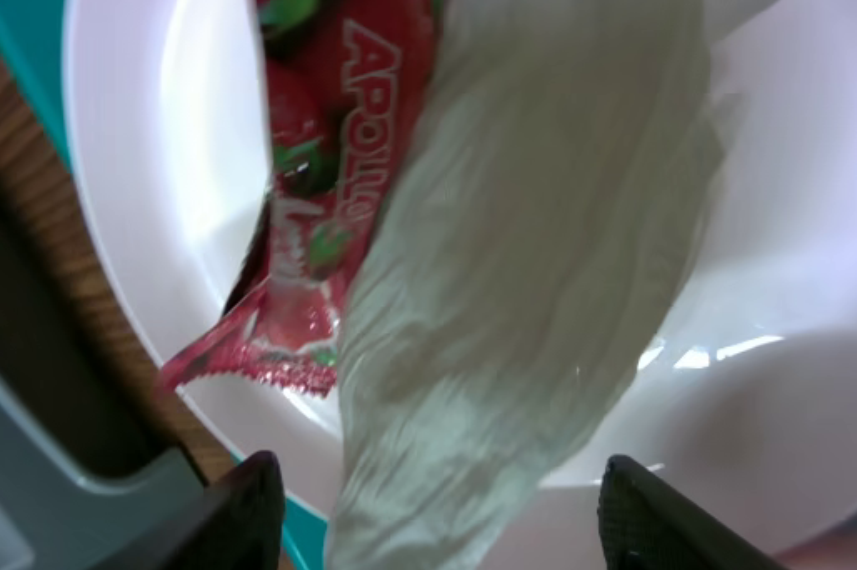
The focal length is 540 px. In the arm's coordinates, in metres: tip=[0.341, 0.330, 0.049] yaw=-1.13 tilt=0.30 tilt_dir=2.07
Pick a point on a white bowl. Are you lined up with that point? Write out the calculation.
White bowl: pixel (801, 394)
Spot straight below the gripper: (440, 476)
Gap right in the image ≈ 0.063 m
Gap up in the image ≈ 0.008 m
Image right, in the arm's axes = (cos(yaw), sin(yaw)) = (cos(-1.13), sin(-1.13)) = (0.427, -0.904)
Image up, in the arm's axes = (-sin(yaw), cos(yaw)) = (0.904, 0.427)
Move = gap right · image right + gap up · image up = 0.063 · (0.427, -0.904) + 0.008 · (0.904, 0.427) = (0.034, -0.054) m
New position = tip + move = (0.341, 0.330) + (0.034, -0.054) = (0.375, 0.276) m
Length of the move = √(0.034² + (-0.054)²) = 0.064 m
Lined up (within 0.02 m)? 0.064 ≥ 0.02, so no
